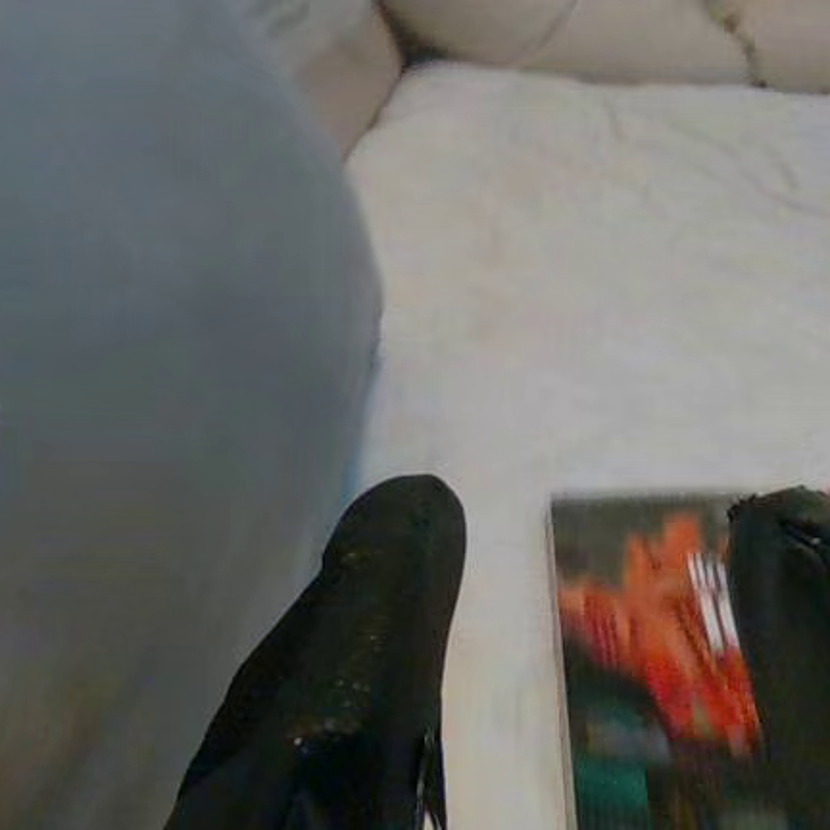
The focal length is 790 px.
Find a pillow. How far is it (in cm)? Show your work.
Position in the image: (604, 39)
Endpoints: (423, 41), (736, 41)
Span in pixels = 736 - 423 = 313 px
True span ≈ 38.7 cm
Depth = focal length · true span / span in pixels = 790 · 38.7 / 313 = 97.7 cm
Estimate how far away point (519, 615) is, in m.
0.310
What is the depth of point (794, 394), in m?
0.453
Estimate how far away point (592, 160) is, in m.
0.742
